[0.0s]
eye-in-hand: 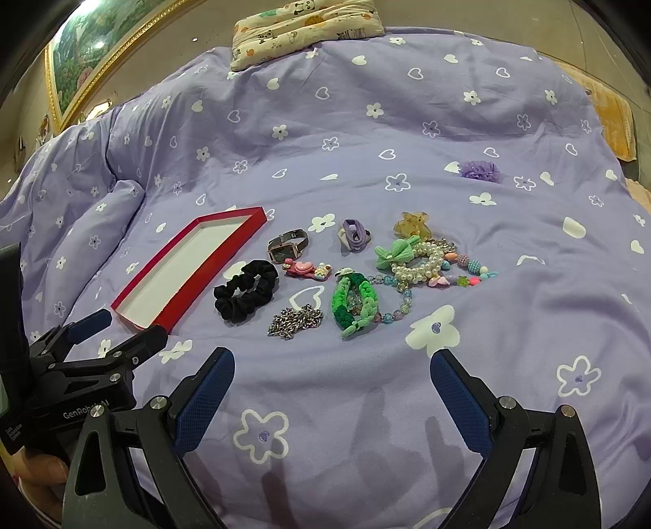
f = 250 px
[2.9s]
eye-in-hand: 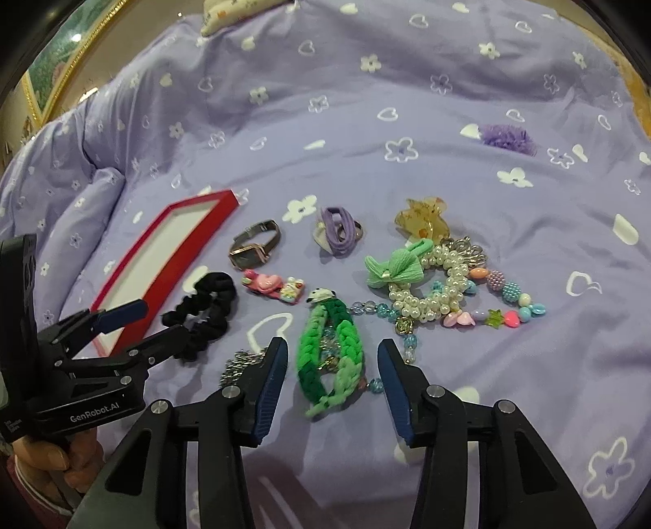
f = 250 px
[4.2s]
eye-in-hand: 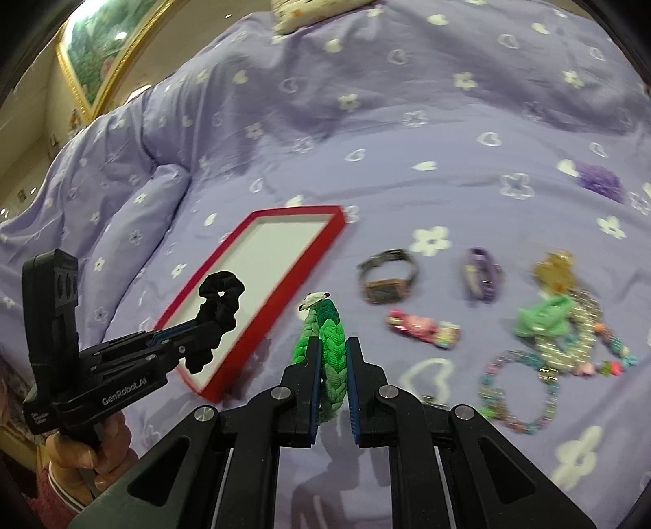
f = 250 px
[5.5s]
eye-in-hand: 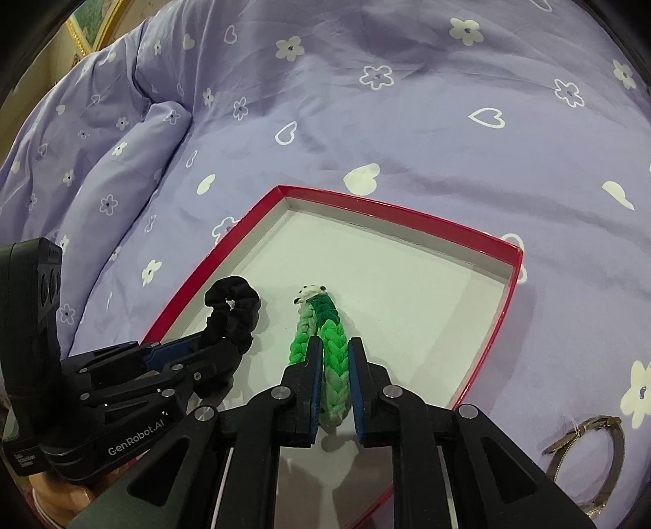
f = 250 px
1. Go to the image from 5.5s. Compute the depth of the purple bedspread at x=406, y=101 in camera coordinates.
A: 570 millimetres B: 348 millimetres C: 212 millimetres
C
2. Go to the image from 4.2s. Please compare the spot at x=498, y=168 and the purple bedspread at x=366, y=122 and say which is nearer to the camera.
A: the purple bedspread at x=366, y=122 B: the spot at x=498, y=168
B
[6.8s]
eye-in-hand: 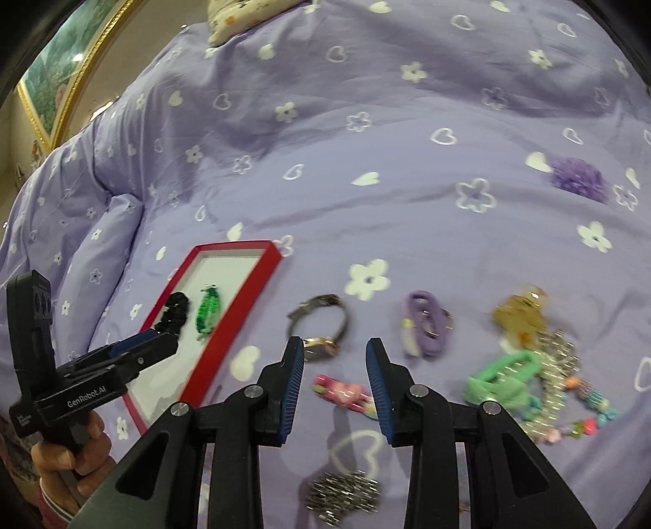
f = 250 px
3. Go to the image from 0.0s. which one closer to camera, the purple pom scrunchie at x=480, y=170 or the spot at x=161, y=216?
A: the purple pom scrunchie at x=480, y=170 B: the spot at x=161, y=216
A
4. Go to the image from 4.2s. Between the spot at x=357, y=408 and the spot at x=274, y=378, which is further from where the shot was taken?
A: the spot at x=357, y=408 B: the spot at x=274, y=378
B
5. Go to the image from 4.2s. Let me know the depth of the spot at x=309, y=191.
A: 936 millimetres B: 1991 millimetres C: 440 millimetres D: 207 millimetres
C
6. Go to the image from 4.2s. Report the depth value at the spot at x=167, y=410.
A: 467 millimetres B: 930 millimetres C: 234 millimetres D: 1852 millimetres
C
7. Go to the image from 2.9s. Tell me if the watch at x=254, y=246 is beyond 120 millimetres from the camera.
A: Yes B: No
A
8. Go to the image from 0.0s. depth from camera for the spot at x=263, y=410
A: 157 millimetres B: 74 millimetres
A
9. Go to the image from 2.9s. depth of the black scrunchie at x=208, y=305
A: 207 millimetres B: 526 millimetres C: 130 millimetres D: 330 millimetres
A
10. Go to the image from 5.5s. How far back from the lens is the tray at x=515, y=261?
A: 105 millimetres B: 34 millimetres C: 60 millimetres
A
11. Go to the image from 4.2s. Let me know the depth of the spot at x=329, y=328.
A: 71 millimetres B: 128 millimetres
B
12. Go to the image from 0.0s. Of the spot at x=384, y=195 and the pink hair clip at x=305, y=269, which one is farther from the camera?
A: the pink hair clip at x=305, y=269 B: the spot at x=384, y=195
B
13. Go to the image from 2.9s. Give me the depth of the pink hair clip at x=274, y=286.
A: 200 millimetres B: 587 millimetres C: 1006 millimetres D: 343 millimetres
A
